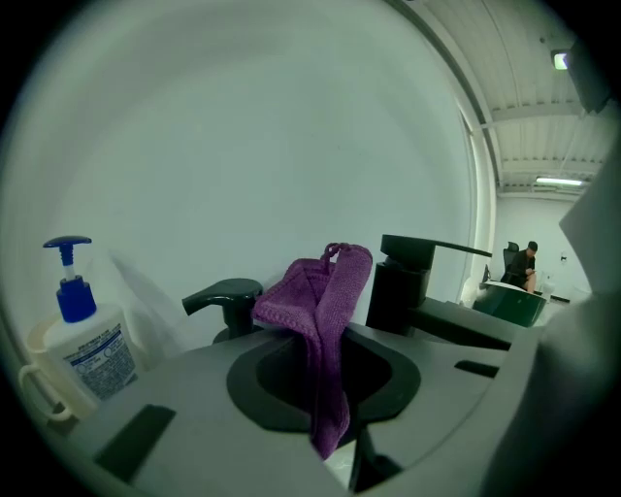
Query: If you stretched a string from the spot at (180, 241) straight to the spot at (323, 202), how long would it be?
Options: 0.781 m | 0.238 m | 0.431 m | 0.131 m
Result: 0.131 m
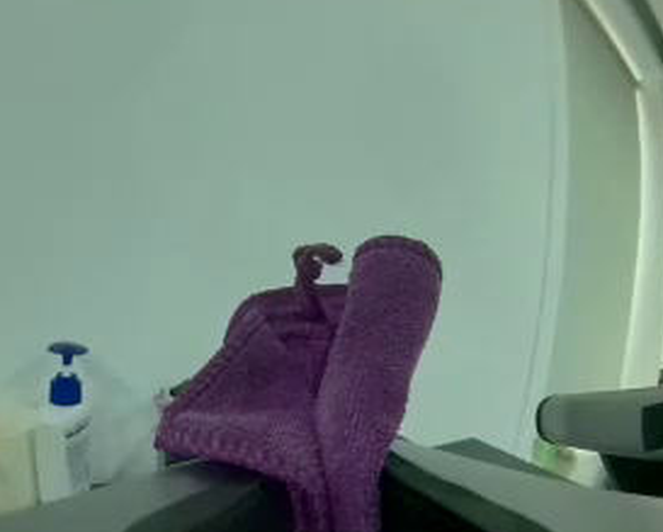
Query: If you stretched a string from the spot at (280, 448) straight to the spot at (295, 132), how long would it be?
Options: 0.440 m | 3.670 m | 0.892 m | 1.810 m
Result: 0.440 m
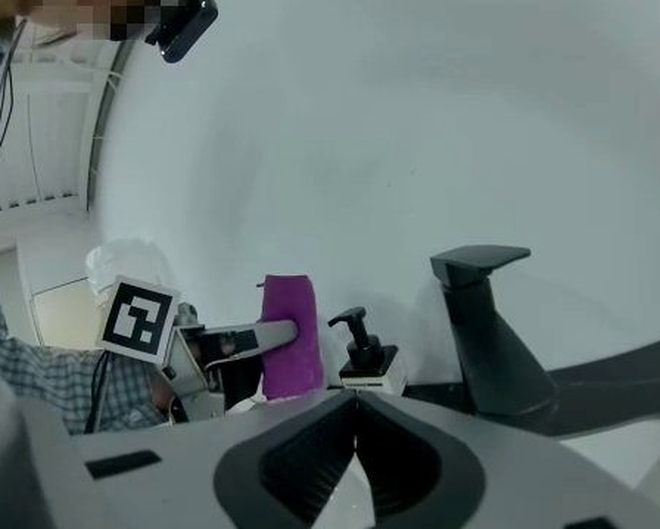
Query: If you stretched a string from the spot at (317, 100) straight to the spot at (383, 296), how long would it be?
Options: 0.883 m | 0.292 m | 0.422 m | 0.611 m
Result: 0.292 m
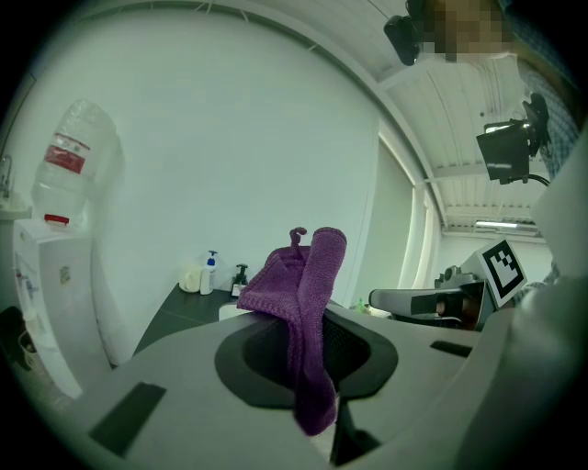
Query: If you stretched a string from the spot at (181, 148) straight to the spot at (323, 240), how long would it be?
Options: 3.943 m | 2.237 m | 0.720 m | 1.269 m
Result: 0.720 m
